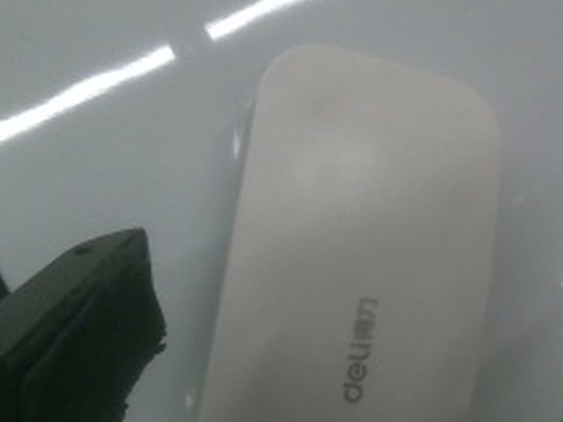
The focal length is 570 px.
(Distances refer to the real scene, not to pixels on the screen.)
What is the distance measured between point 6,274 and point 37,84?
4.5 cm

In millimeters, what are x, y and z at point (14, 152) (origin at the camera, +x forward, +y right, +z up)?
(139, -61, 14)

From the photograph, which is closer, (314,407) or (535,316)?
(314,407)

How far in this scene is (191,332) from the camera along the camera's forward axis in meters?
0.14

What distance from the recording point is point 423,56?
6.22 inches

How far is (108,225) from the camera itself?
0.14m

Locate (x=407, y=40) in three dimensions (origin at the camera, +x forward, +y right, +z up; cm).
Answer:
(15.7, 3.6, 4.8)

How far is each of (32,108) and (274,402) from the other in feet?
0.29

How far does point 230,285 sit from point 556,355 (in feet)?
0.34

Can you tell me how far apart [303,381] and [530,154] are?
9.5cm

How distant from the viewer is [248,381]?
0.416 ft

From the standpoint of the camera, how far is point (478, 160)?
0.14 meters

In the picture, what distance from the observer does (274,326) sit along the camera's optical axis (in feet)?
0.42

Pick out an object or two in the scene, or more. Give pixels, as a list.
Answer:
- eraser (358, 295)

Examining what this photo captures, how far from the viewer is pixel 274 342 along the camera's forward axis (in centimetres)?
12.8

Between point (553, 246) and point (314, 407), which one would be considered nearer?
point (314, 407)

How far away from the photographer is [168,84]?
0.14 metres
